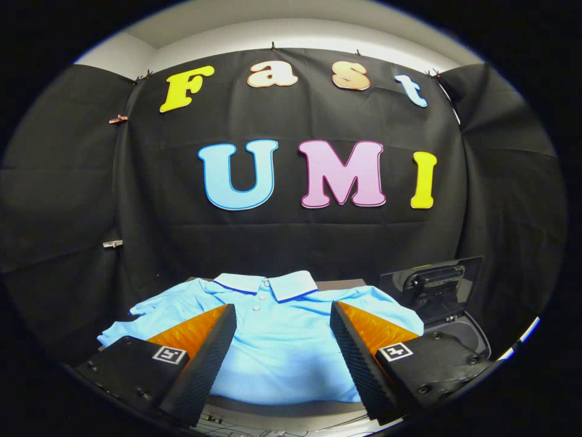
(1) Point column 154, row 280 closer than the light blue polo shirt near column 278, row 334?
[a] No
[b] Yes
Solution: a
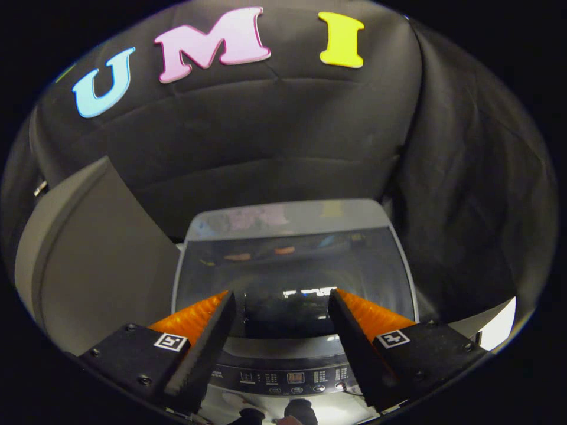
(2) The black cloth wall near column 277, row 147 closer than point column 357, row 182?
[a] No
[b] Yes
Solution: b
